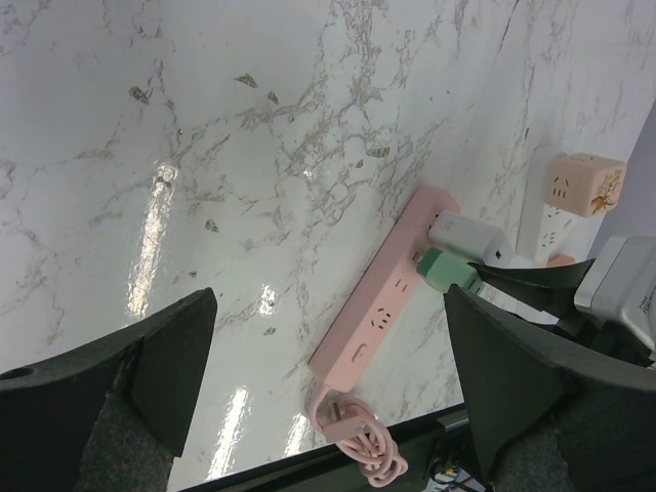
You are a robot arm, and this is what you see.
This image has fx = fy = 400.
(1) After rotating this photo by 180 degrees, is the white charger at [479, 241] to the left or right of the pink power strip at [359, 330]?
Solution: Left.
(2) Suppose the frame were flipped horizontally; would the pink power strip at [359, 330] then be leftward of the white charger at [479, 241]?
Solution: No.
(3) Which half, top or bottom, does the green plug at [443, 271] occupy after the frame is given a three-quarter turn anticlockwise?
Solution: Bottom.
